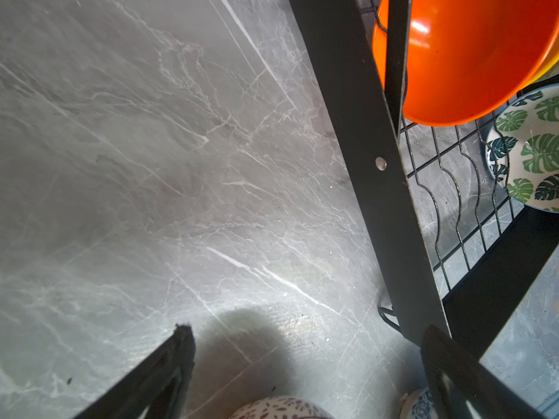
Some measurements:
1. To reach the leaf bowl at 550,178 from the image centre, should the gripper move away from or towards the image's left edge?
away from
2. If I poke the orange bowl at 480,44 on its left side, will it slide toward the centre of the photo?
no
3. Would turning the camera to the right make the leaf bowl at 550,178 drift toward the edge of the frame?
no
